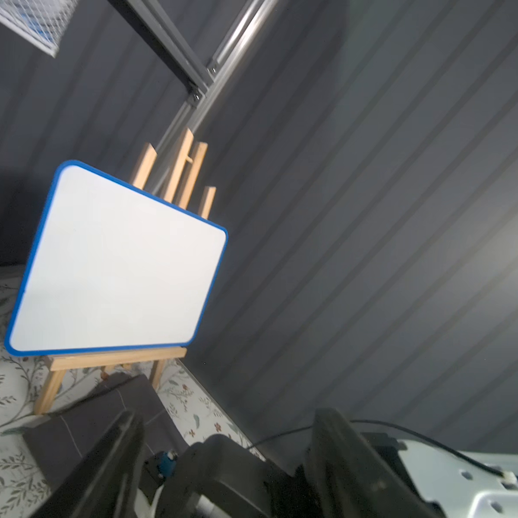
To line the gripper up with the grey cloth near column 62, row 439 in its own frame, it must move ten inches down.
Compared with the fingertips, the grey cloth near column 62, row 439 sits off to the side by eight inches to the left.
Moving straight along its axis, the tool tip reaches the level of the grey cloth near column 62, row 439 after six inches.
